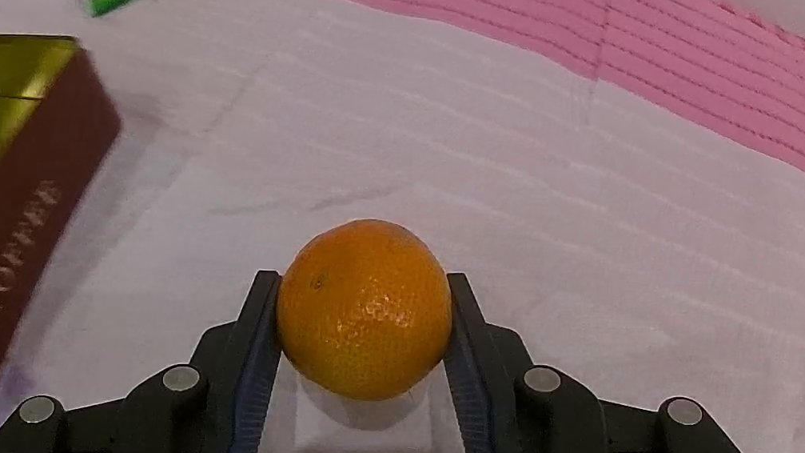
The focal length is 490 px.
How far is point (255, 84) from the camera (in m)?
0.23
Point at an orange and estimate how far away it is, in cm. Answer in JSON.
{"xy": [363, 299], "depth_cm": 9.3}
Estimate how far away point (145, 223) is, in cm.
18.4
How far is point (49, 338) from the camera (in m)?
0.15
